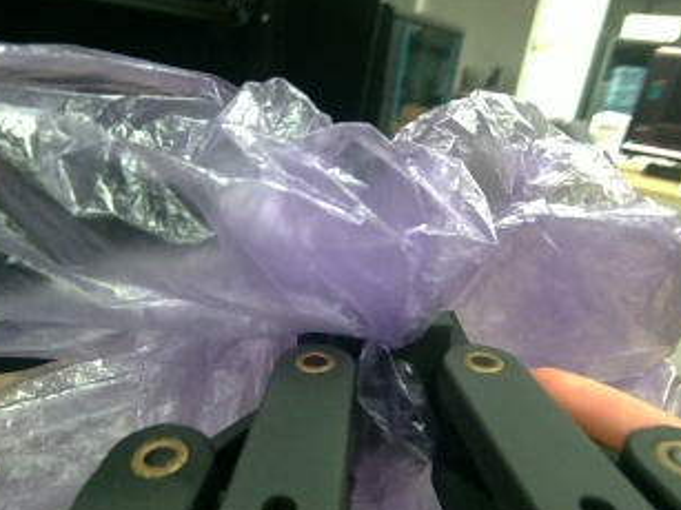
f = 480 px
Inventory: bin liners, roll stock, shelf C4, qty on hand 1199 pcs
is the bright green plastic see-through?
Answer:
The plastic is see-through, but it's light purple, not green.
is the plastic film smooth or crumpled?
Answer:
crumpled
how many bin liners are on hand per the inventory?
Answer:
The inventory lists 1199 pcs on hand.
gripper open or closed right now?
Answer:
It's closed on the plastic, pinching a gathered part between its jaws.
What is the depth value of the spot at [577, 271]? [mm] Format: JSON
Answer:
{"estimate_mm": 100}
